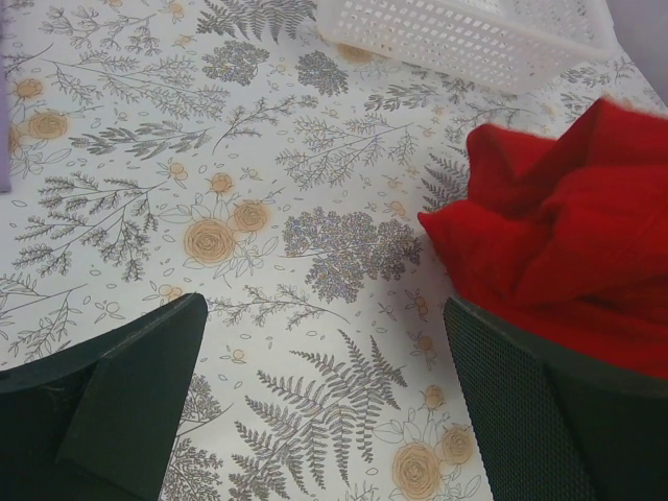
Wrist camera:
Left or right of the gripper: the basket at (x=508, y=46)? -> Right
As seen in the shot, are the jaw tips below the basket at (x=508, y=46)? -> Yes
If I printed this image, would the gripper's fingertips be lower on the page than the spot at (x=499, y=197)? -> Yes
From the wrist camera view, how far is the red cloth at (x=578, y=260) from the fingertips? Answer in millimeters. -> Roughly 155 millimeters
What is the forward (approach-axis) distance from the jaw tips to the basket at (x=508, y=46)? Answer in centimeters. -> Roughly 36.4 centimeters
